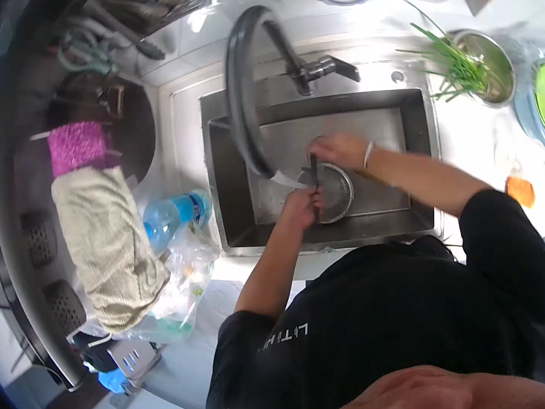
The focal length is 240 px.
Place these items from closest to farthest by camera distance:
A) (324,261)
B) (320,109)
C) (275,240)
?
1. (275,240)
2. (324,261)
3. (320,109)

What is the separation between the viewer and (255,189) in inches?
32.15

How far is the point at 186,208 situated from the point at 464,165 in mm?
673

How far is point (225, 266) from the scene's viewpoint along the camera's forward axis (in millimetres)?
688

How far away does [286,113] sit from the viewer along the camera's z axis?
2.306 ft

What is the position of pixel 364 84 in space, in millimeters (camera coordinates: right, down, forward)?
(212, -287, 477)

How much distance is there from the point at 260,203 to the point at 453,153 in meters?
0.618

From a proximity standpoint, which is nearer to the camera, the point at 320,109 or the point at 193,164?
the point at 193,164

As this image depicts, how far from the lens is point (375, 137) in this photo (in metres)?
0.672

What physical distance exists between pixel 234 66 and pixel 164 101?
55.3 cm

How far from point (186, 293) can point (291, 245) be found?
0.304 metres

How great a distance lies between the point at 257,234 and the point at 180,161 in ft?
1.169

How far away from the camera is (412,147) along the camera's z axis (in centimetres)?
64.1

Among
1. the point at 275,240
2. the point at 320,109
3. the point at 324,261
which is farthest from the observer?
the point at 320,109

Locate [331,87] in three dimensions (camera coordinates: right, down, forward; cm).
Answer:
(13.3, -27.7, 49.7)

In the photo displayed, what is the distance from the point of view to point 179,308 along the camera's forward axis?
524 millimetres

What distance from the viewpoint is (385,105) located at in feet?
2.053

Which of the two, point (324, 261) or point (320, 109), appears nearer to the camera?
point (324, 261)

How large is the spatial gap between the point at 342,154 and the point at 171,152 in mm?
479

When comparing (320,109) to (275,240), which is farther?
(320,109)

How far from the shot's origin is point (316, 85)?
499mm

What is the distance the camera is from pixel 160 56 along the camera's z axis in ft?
1.212

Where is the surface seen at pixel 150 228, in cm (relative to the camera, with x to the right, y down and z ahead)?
(-26.2, 5.3, 45.3)
